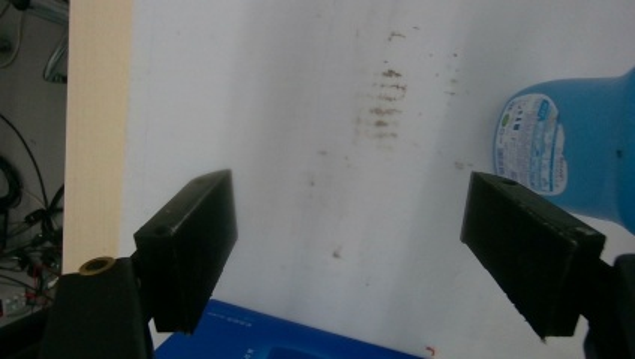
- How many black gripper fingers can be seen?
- Two fingers
- Distance of the bottle at (575,150) from the lens? Roughly is fine.
- About 0.17 m.
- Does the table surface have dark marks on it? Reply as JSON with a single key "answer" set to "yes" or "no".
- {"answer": "yes"}
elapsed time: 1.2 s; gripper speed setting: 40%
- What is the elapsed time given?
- 1.2 s
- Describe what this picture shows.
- A gripper with black fingers is held over a smudged white surface, with a blue container at the right and a flat blue item at the bottom.
